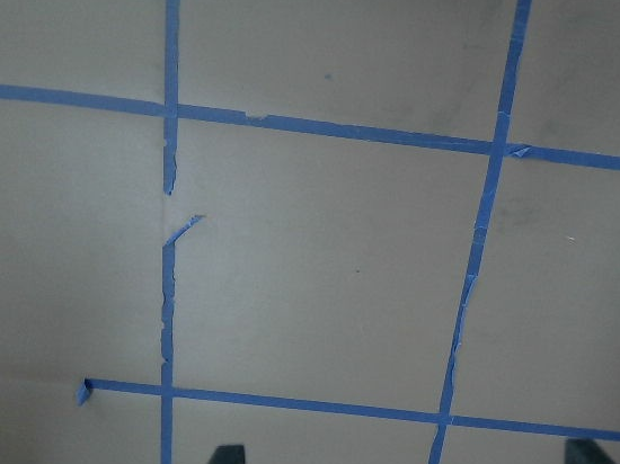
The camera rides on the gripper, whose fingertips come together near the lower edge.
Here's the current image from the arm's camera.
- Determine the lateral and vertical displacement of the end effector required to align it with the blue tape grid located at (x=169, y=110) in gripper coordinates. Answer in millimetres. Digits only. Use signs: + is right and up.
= (-155, 146)
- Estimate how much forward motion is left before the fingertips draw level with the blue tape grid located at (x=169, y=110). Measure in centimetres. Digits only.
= 23.4
